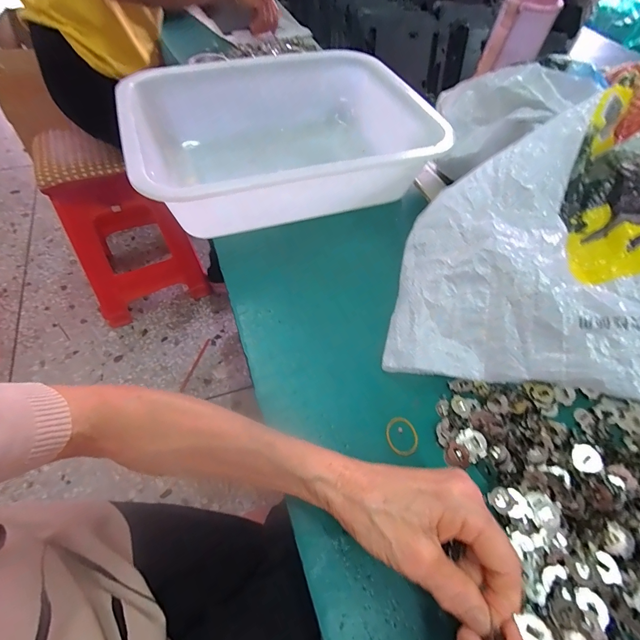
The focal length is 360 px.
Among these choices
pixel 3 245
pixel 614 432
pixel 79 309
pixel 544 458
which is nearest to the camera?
pixel 544 458

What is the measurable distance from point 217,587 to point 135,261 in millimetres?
1372

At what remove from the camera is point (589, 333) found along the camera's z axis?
26.4 centimetres

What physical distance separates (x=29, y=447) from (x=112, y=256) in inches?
59.77

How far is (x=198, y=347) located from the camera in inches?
48.19

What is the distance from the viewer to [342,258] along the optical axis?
0.47 m

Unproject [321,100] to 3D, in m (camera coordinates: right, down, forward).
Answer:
(0.000, -0.363, 0.591)

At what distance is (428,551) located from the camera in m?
0.20

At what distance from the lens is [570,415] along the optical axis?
333 millimetres

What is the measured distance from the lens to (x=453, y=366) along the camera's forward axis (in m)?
0.31

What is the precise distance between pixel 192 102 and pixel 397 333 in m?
0.45

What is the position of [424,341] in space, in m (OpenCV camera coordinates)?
(0.092, 0.019, 0.324)

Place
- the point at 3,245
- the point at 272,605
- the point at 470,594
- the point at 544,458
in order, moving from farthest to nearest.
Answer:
the point at 3,245 → the point at 272,605 → the point at 544,458 → the point at 470,594

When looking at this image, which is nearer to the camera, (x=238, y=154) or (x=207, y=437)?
(x=207, y=437)

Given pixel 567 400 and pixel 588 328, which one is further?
pixel 567 400

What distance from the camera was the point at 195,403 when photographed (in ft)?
0.91

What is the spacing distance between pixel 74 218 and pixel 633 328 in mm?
1167

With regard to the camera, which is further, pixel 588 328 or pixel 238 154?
pixel 238 154

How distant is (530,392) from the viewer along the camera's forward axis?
0.34 m

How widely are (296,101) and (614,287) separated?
520mm

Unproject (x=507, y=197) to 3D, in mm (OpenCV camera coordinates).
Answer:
(176, -116, 346)

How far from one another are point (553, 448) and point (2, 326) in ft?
5.35

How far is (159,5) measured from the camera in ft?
2.25
